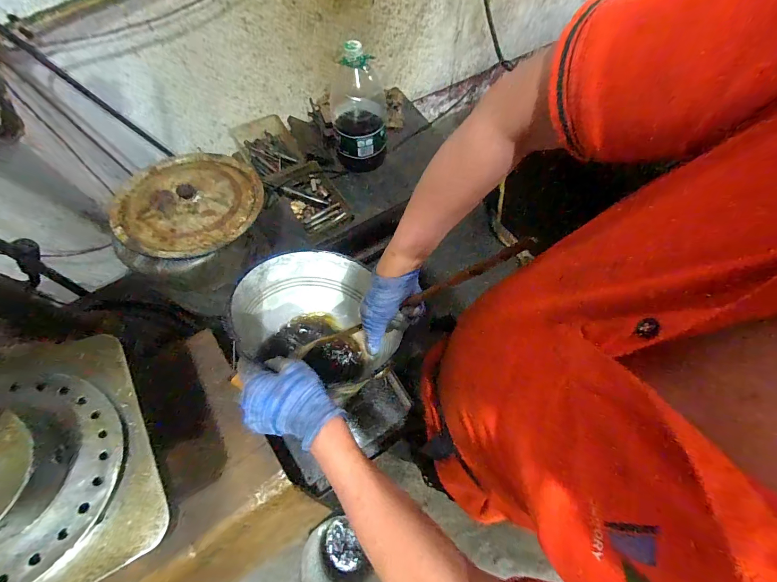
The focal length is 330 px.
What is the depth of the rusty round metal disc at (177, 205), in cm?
60.9
